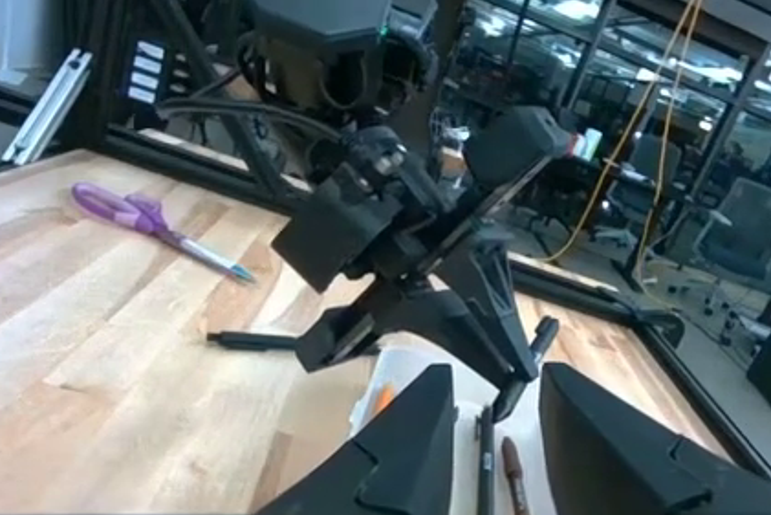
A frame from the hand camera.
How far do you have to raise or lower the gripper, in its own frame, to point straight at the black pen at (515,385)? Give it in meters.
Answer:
The gripper should go 0.10 meters down.
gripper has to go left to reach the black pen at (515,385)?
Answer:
no
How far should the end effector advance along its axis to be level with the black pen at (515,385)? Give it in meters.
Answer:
The black pen at (515,385): 0.18 meters.
